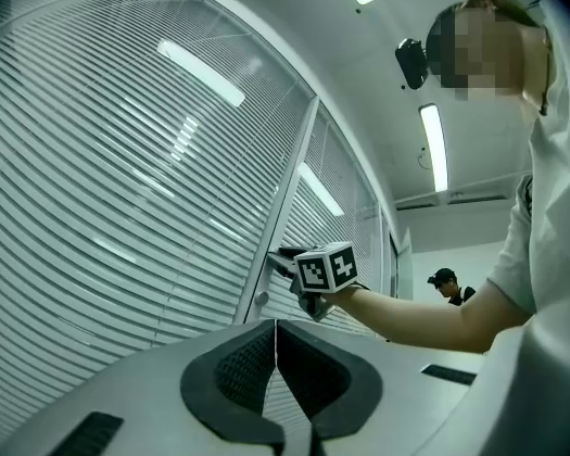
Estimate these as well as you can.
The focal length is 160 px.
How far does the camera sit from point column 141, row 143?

24 cm

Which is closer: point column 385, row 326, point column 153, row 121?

Point column 385, row 326

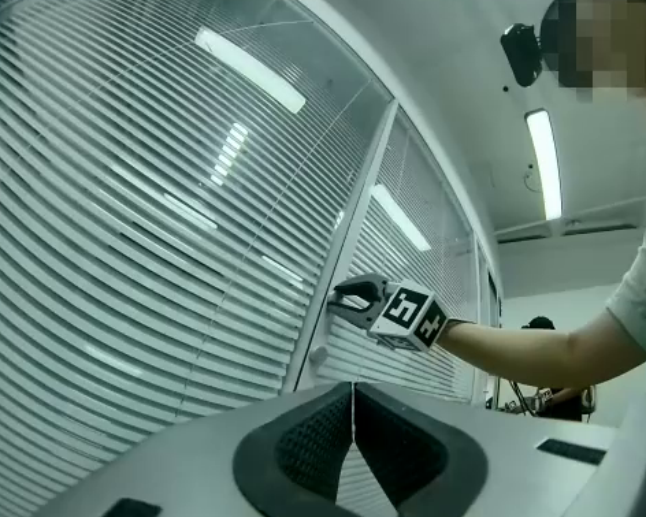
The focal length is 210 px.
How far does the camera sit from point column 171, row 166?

29 cm

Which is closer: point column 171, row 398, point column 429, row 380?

Point column 171, row 398

